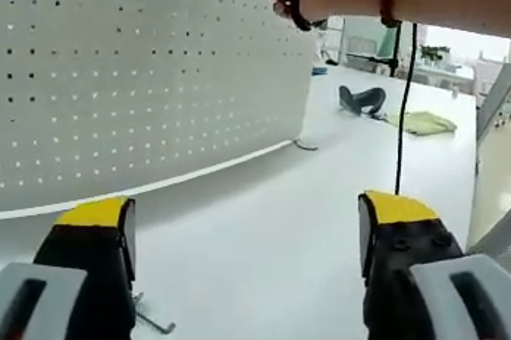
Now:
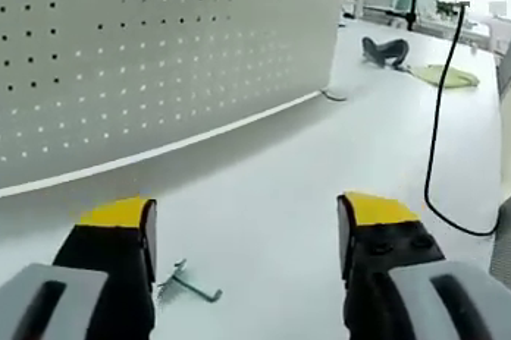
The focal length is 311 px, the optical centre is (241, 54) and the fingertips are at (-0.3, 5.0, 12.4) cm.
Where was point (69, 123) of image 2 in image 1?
[44, 161]
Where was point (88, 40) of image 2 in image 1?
[65, 83]
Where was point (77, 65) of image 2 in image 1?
[53, 106]
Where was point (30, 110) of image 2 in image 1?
[8, 145]
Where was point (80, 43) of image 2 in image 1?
[57, 86]
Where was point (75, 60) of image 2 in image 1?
[53, 102]
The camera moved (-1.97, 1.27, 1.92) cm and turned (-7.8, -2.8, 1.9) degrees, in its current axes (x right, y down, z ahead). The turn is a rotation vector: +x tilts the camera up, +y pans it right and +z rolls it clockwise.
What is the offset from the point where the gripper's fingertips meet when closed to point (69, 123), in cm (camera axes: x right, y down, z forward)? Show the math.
In image 1: (44, 161)
Lens distortion: too large to triangulate
Estimated depth ≈ 29.9 cm
Right of the camera ≈ -18.9 cm
Down from the camera ≈ 7.7 cm
Offset = (right, down, depth) - fingertips = (-18.9, 7.7, 29.9) - (-0.3, 5.0, 12.4) = (-18.6, 2.7, 17.5) cm
If I closed now, would that point be between the fingertips? no
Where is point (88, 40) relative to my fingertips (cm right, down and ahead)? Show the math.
In image 1: (65, 83)
Lens distortion: too large to triangulate
Estimated depth ≈ 29.5 cm
Right of the camera ≈ -15.8 cm
Down from the camera ≈ -1.4 cm
Offset = (right, down, depth) - fingertips = (-15.8, -1.4, 29.5) - (-0.3, 5.0, 12.4) = (-15.5, -6.4, 17.1) cm
If I closed now, would that point be between the fingertips? no
